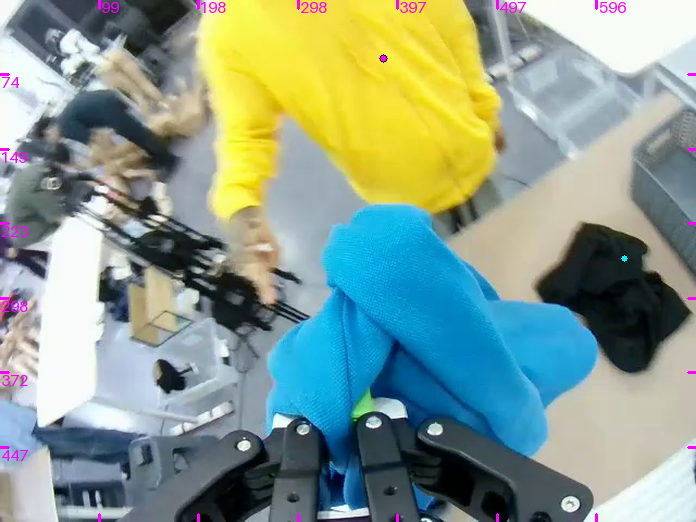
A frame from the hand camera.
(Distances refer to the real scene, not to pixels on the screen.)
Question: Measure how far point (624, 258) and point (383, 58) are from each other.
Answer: Straight line: 0.5 m.

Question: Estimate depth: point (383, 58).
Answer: Roughly 0.6 m from the viewpoint.

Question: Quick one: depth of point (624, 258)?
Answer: It's 0.5 m away.

